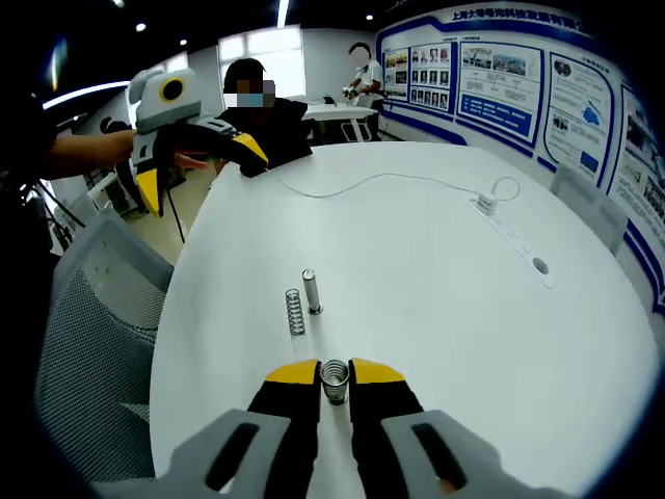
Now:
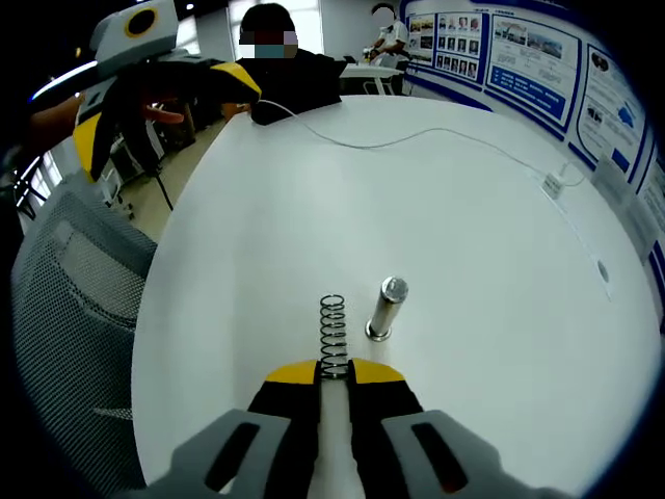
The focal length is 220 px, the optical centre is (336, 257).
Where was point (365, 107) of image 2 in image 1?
[331, 157]
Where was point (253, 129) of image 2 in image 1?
[240, 180]
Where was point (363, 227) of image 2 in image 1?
[313, 253]
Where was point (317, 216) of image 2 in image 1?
[285, 248]
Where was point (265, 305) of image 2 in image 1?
[252, 299]
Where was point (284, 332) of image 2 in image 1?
[263, 313]
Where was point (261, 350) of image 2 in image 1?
[249, 324]
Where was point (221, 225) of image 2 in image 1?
[223, 255]
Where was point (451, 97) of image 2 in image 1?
[425, 129]
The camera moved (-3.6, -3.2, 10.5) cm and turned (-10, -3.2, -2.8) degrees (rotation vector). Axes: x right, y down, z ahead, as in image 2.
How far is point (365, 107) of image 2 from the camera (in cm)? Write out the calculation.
Match in image 1: (331, 157)
Lens distortion: too large to triangulate
Estimated depth ~ 42.3 cm
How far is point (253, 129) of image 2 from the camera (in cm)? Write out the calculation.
Match in image 1: (240, 180)
Lens distortion: too large to triangulate
Estimated depth ~ 37.5 cm
